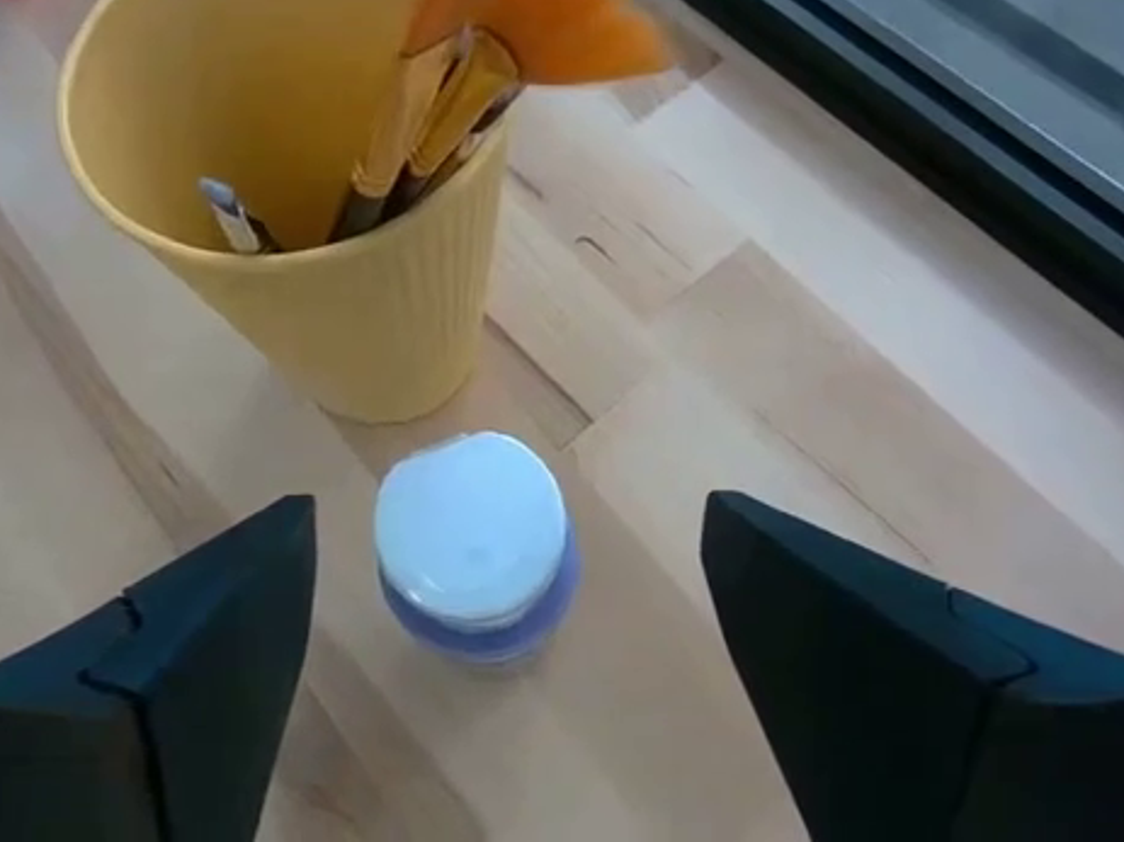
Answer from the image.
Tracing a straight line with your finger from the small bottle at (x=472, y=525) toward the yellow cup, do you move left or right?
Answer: Left
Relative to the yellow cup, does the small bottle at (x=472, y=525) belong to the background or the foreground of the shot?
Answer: The foreground
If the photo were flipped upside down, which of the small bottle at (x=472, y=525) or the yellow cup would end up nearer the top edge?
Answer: The small bottle
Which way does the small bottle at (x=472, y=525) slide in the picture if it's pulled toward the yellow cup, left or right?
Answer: Left
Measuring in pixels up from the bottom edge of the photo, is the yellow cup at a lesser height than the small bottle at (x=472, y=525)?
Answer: No
